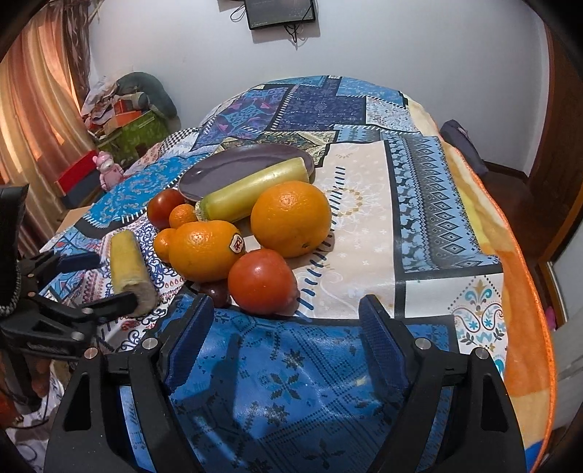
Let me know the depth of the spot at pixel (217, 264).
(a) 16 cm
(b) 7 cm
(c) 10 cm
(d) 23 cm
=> (a)
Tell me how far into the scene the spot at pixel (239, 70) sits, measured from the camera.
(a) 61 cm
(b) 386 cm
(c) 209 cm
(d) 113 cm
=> (d)
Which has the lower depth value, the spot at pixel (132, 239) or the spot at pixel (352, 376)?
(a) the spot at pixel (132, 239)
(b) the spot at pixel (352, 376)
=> (b)
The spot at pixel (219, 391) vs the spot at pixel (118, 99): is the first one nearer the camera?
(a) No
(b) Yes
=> (b)
